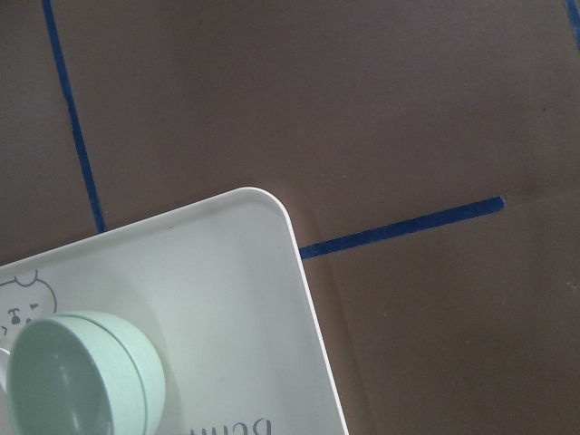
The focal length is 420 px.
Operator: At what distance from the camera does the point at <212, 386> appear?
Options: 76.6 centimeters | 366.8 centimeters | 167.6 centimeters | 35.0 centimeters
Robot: 35.0 centimeters
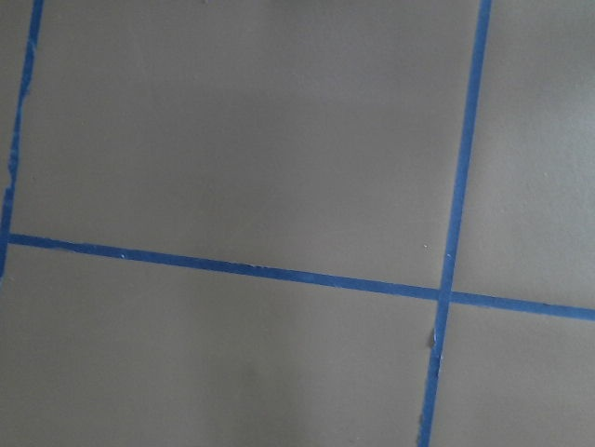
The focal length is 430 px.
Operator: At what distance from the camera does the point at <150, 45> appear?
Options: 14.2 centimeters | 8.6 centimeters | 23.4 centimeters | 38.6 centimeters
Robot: 38.6 centimeters
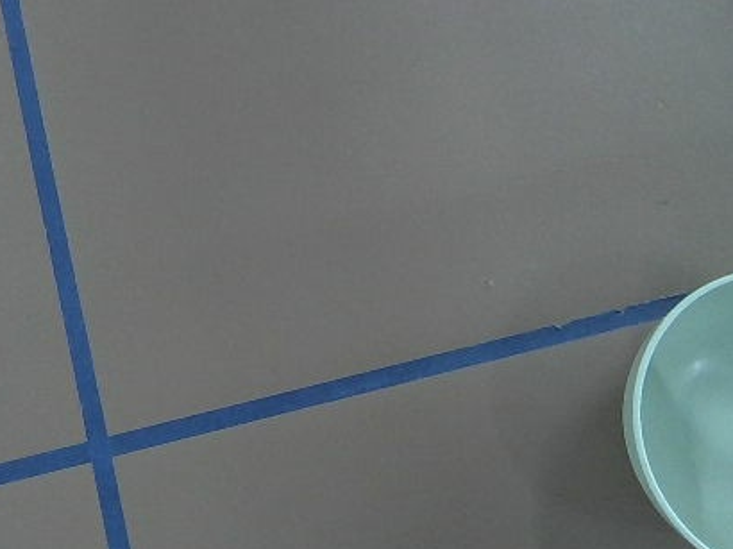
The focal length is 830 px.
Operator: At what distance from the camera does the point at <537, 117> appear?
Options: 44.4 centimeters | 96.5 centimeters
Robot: 44.4 centimeters
